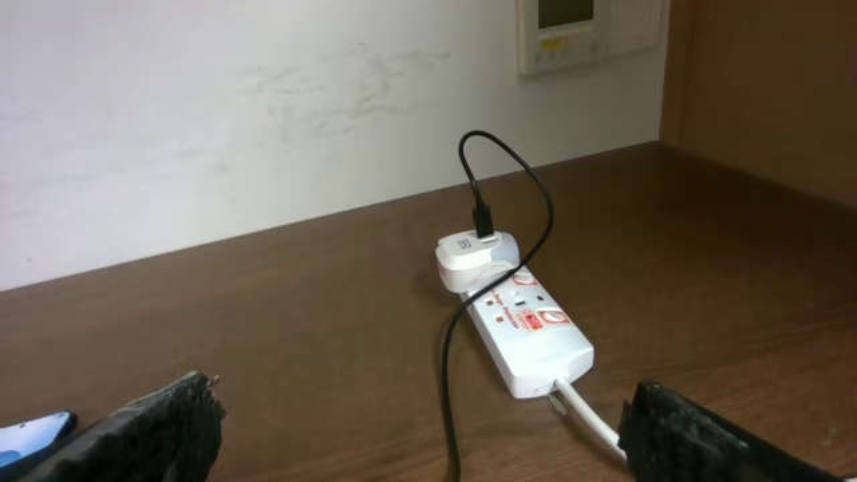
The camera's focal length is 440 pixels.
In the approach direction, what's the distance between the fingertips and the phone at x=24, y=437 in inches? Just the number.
6.2

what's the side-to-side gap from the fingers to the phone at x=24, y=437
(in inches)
11.7 left

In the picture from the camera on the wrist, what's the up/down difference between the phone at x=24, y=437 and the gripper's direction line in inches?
7.7 down

